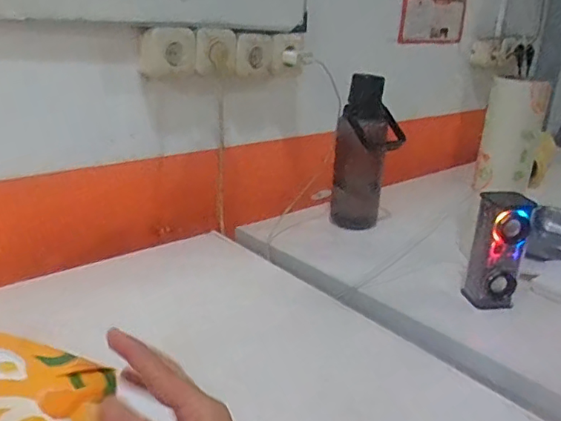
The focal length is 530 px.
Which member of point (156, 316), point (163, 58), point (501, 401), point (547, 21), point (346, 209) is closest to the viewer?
point (501, 401)

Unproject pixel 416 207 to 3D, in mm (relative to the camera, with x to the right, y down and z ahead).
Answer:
(254, -6, 981)

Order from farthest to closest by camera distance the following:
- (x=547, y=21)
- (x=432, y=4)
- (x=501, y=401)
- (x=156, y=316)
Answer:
(x=547, y=21)
(x=432, y=4)
(x=156, y=316)
(x=501, y=401)

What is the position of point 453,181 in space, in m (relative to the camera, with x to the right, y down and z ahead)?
(0.299, -0.049, 0.907)

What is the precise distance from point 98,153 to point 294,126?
38.6 cm

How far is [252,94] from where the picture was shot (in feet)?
3.073

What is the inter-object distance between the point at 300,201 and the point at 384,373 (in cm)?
47.7

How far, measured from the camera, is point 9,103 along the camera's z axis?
0.729 metres

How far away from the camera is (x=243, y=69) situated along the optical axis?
0.899 m

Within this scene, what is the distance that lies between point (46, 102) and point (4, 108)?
0.193 feet

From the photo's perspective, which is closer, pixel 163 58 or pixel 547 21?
pixel 163 58

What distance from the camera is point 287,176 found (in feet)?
3.292

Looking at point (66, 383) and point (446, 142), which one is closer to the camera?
point (66, 383)

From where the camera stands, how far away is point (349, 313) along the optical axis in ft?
2.316

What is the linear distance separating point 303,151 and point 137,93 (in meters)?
0.317

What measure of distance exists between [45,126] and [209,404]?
586 millimetres

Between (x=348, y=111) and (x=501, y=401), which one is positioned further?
(x=348, y=111)

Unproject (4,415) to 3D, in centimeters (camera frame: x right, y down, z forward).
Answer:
(-15.1, 11.2, 28.7)

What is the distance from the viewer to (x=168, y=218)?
912 mm

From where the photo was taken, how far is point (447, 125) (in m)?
1.195

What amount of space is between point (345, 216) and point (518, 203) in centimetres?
36.5

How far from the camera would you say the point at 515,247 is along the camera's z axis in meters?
0.729

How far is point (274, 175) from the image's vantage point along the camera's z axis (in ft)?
3.288
